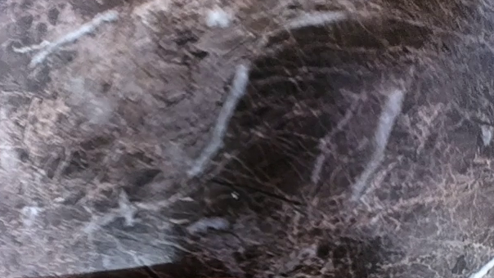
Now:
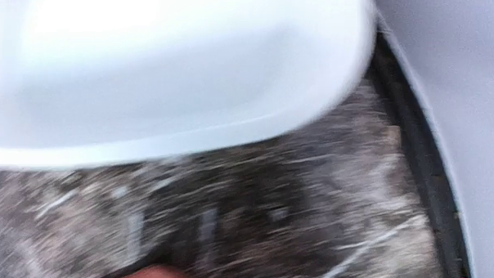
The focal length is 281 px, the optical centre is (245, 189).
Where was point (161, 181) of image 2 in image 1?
[317, 13]
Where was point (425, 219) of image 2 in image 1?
out of view
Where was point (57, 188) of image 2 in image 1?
[85, 7]
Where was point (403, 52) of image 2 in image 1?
out of view
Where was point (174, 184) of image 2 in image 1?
[343, 26]
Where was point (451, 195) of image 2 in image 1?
out of view
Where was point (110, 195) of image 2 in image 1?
[197, 20]
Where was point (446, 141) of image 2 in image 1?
out of view
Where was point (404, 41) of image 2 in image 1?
out of view
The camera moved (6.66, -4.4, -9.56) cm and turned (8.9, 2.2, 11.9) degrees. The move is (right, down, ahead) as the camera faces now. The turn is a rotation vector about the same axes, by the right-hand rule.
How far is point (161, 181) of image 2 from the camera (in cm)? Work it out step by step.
In image 1: (317, 13)
Lens distortion: too large to triangulate
Depth ≈ 18.4 cm
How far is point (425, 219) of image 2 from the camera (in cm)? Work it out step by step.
In image 1: out of view, so can't triangulate
Depth ≈ 18.3 cm
